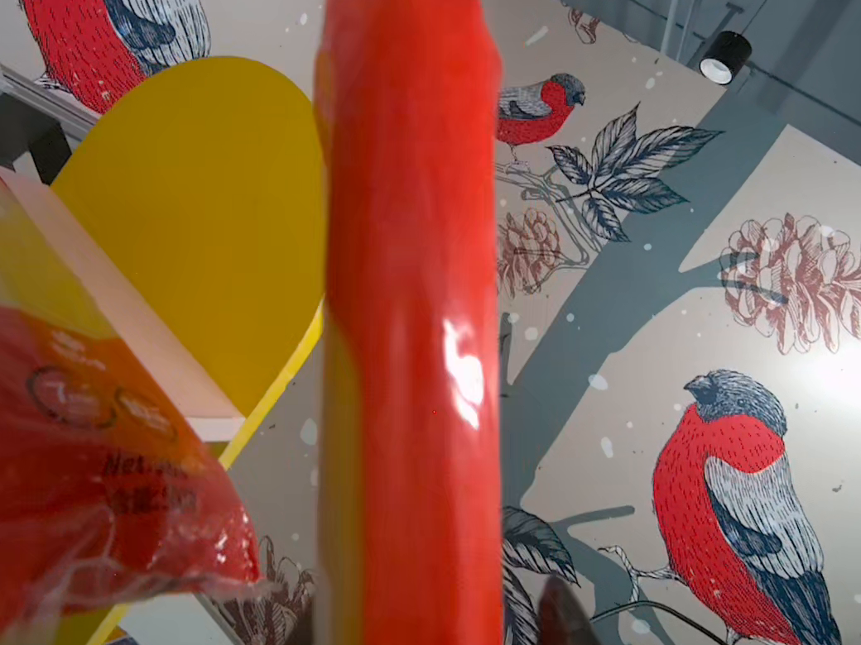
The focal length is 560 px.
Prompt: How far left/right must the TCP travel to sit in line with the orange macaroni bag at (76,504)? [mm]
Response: left by 73 millimeters

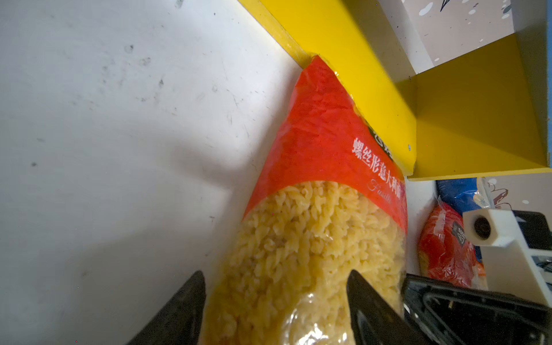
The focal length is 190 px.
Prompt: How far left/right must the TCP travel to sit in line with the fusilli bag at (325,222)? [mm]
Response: right by 31 millimeters

